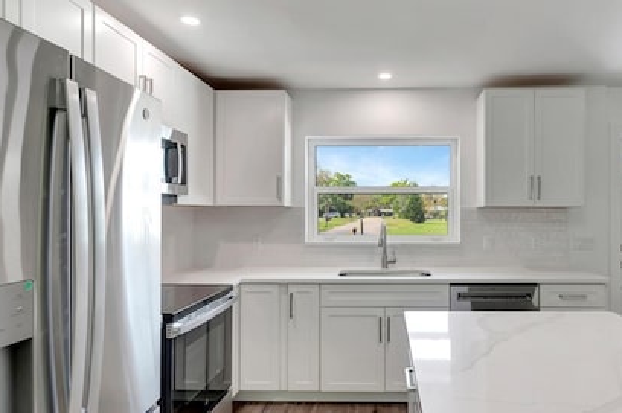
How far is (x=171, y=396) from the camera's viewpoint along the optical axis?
86.3 inches

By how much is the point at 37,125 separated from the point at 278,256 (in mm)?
2831

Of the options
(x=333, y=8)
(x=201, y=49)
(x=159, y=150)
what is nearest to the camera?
(x=159, y=150)

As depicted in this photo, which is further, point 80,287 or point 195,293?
point 195,293

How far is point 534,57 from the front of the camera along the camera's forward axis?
286cm

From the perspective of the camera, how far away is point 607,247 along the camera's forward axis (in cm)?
345

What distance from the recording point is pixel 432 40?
2.64 meters

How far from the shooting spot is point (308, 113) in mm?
3865

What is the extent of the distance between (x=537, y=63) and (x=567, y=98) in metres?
0.48

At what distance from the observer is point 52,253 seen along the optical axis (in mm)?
1185

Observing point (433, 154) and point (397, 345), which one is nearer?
point (397, 345)

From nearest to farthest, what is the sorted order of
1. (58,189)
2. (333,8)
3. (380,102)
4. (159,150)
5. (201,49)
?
(58,189), (159,150), (333,8), (201,49), (380,102)

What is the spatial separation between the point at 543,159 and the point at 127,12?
292cm

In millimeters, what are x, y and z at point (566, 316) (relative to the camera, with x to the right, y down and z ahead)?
(1168, 503, 1903)

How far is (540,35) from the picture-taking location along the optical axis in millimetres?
2501

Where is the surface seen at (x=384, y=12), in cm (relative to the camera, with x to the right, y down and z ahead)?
(40, -102, 231)

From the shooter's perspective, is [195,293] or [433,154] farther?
[433,154]

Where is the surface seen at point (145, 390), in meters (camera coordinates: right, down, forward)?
(-0.57, 0.65, 1.69)

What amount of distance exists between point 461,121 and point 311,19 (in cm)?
179

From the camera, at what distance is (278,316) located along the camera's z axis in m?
3.26

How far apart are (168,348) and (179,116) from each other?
1.53m

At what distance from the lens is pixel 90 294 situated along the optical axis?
131 cm

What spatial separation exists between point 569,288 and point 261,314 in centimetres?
221
